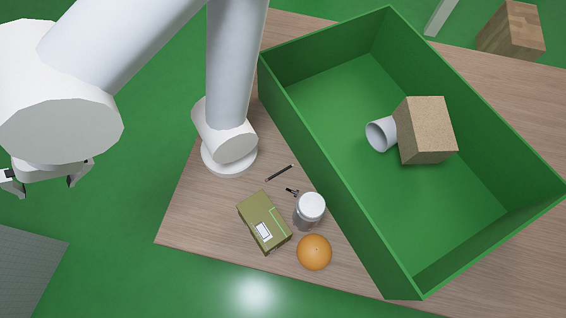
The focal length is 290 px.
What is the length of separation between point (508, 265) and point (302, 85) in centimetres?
68.1

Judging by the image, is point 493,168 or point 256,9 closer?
point 256,9

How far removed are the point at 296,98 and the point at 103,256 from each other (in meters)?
1.13

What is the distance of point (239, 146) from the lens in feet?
2.05

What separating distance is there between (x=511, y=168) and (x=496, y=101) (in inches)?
12.14

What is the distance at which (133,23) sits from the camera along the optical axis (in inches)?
11.37

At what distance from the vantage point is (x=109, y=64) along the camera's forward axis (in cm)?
30.1

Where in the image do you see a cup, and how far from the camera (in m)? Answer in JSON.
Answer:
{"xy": [378, 135], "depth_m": 0.794}

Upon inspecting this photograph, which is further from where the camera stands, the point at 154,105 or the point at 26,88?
the point at 154,105

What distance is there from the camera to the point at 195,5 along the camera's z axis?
31.4cm

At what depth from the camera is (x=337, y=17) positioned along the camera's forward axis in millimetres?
2027

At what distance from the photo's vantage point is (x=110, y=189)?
1.43m

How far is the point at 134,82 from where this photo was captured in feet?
5.58

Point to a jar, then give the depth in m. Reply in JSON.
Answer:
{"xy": [308, 211], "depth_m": 0.575}

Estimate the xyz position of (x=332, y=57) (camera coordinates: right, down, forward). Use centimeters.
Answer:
(14.4, -29.6, 85.0)

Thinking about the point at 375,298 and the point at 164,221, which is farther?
the point at 164,221

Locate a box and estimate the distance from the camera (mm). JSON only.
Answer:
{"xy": [424, 130], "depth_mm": 642}

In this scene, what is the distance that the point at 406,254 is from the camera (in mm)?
673

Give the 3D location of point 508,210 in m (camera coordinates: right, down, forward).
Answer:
(0.560, 0.128, 0.726)

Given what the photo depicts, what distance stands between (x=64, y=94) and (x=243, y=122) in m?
0.34
